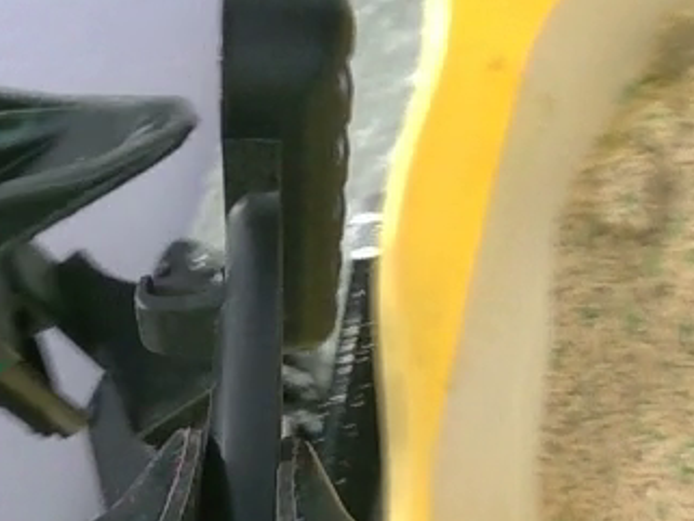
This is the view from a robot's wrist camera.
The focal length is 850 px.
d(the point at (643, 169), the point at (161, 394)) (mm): 239
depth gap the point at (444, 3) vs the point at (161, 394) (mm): 60
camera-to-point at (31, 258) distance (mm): 304
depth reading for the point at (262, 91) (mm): 173
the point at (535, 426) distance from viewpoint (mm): 388
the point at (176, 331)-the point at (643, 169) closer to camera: point at (176, 331)
